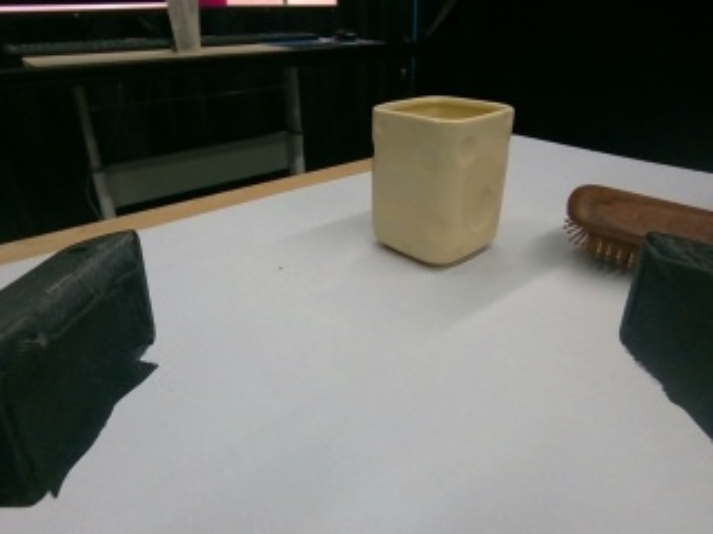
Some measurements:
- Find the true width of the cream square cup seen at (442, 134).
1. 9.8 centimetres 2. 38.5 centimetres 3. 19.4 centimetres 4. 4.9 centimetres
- 1. 9.8 centimetres
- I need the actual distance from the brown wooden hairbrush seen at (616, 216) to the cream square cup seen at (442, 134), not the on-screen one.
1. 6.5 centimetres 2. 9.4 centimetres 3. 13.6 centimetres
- 3. 13.6 centimetres
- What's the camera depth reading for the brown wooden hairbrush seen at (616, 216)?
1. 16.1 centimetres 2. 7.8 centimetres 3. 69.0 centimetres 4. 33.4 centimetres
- 4. 33.4 centimetres
